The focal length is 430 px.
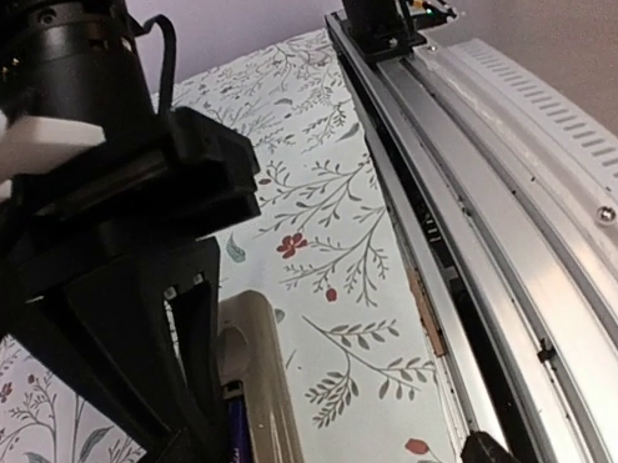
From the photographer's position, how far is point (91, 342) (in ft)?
0.354

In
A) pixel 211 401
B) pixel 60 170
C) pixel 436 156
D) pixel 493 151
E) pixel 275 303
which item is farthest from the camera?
pixel 436 156

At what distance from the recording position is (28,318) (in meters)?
0.097

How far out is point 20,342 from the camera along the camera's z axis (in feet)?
0.330

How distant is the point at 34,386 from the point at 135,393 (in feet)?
0.584

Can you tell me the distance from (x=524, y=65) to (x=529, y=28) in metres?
0.107

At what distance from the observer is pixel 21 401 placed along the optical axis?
220 mm

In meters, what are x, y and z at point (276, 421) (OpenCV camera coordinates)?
(-0.012, 0.070, 0.146)

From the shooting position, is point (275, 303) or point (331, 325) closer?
point (331, 325)

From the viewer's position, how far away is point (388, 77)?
0.374m

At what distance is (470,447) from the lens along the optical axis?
85 millimetres

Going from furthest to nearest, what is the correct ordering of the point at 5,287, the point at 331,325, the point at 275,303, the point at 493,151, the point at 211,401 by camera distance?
the point at 493,151
the point at 275,303
the point at 331,325
the point at 211,401
the point at 5,287

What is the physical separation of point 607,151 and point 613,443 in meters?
0.172

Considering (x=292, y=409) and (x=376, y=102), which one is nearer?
(x=292, y=409)

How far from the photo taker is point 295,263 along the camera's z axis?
0.230 m

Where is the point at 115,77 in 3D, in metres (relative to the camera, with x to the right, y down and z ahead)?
(-0.058, -0.046, 0.114)

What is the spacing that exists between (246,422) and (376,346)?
0.207 feet

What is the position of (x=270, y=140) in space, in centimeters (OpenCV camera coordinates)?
(-3.3, -7.7, 35.5)

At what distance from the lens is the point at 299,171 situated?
0.301m

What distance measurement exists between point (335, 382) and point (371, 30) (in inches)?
16.02

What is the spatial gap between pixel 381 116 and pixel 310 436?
26.6 cm

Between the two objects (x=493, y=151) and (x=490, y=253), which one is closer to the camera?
(x=490, y=253)

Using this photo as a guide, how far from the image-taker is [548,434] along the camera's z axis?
4.71 inches
